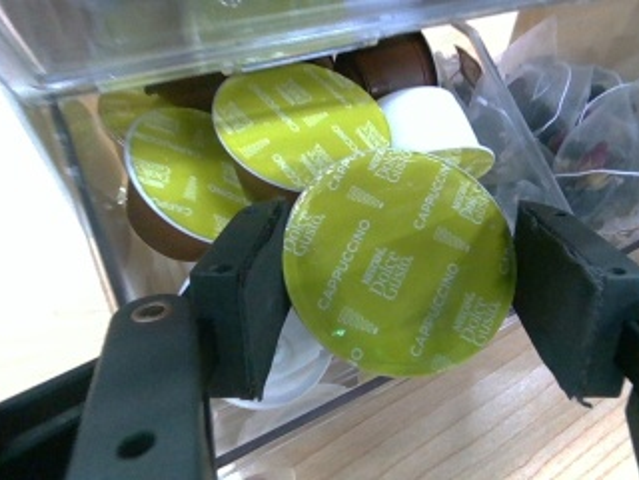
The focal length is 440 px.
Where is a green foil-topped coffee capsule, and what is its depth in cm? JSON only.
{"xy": [398, 255], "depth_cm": 8.7}
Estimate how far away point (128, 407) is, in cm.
5.2
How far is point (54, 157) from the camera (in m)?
0.100
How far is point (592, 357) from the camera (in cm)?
7.3
